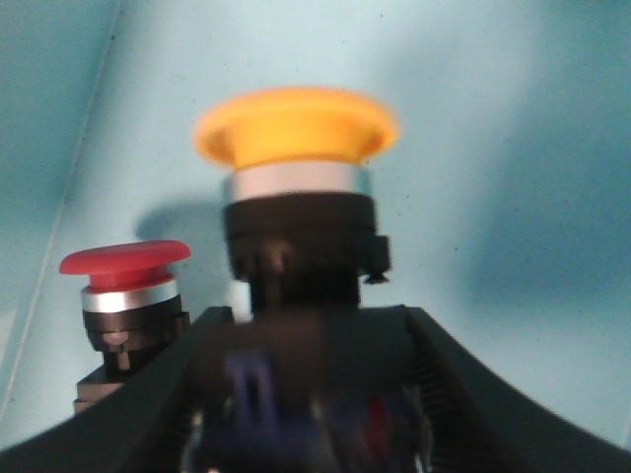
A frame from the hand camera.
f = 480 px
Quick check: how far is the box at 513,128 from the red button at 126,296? About 0.153 metres, straight-line.
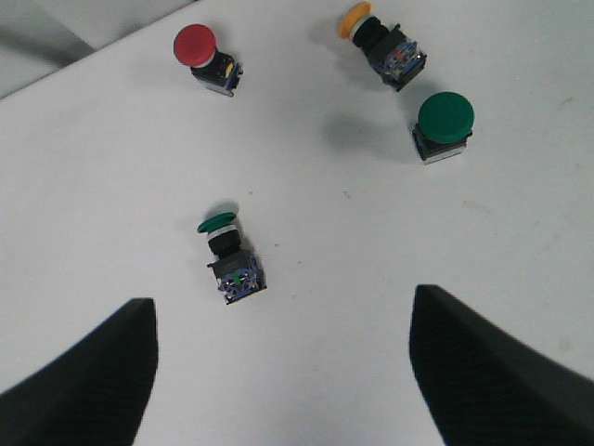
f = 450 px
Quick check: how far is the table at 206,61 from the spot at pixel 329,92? About 0.118 metres, straight-line.
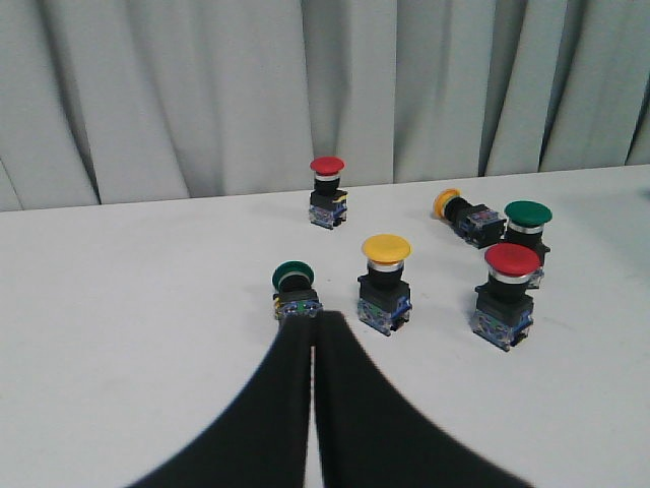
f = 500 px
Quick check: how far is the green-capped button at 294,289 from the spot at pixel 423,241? About 0.182 metres, straight-line.
